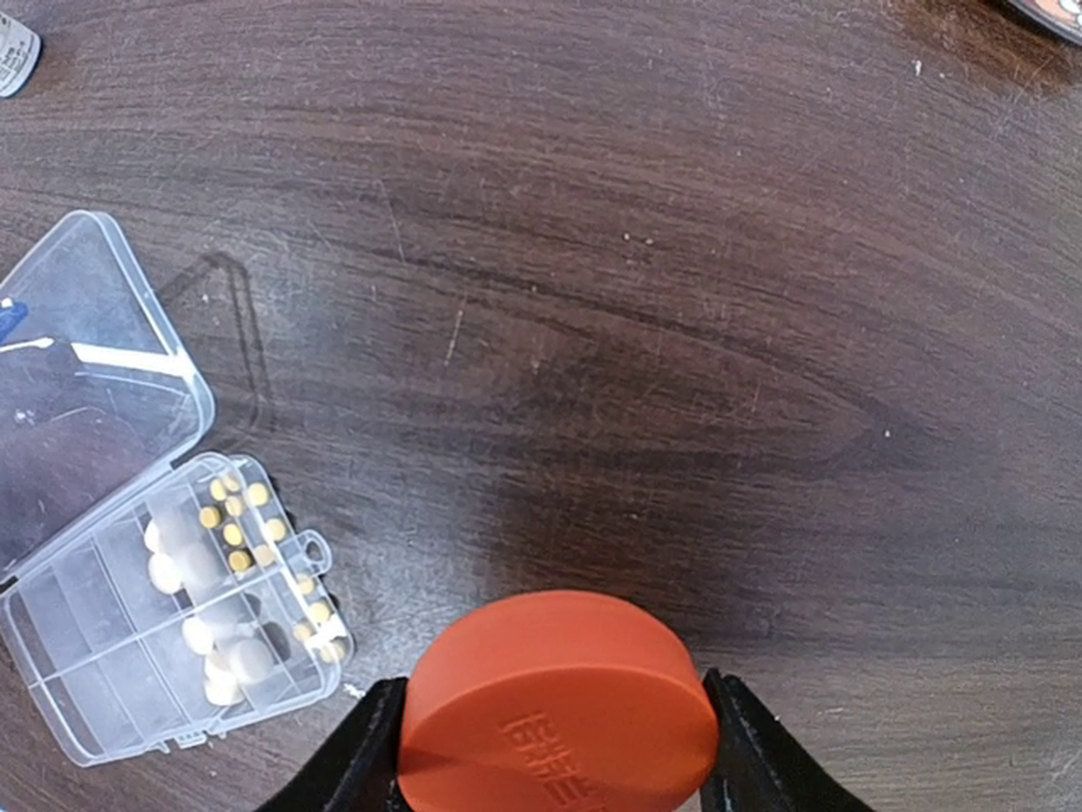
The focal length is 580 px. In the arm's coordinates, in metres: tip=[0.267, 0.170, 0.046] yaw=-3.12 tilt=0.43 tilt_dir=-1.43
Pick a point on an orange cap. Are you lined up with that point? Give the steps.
Orange cap: pixel (558, 701)
Going straight down, the gripper lands at: (558, 709)
Offset right in the picture ≈ 0.001 m
Offset up in the picture ≈ 0.014 m
Picture right, in the arm's axes = (cos(yaw), sin(yaw)) = (cos(-3.12), sin(-3.12)) = (-1.000, -0.022)
Picture up, in the arm's axes = (-sin(yaw), cos(yaw)) = (0.022, -1.000)
Move = offset right * picture right + offset up * picture up = 0.001 * (-1.000, -0.022) + 0.014 * (0.022, -1.000) = (-0.001, -0.014) m
Target = tip + move = (0.267, 0.170) + (-0.001, -0.014) = (0.266, 0.156) m
Length of the move = sqrt((-0.001)^2 + (-0.014)^2) = 0.014 m
Lined up (within 0.02 m)? 0.014 < 0.02, so yes
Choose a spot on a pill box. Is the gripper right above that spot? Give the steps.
Pill box: pixel (107, 401)
Going straight down, the gripper lands at: (558, 709)
Offset right in the picture ≈ -0.131 m
Offset up in the picture ≈ 0.058 m
Picture right, in the arm's axes = (cos(yaw), sin(yaw)) = (cos(-3.12), sin(-3.12)) = (-1.000, -0.022)
Picture up, in the arm's axes = (-sin(yaw), cos(yaw)) = (0.022, -1.000)
Move = offset right * picture right + offset up * picture up = -0.131 * (-1.000, -0.022) + 0.058 * (0.022, -1.000) = (0.132, -0.055) m
Target = tip + move = (0.267, 0.170) + (0.132, -0.055) = (0.399, 0.115) m
Length of the move = sqrt(0.132^2 + (-0.055)^2) = 0.143 m
Lined up (within 0.02 m)? 0.143 >= 0.02, so no
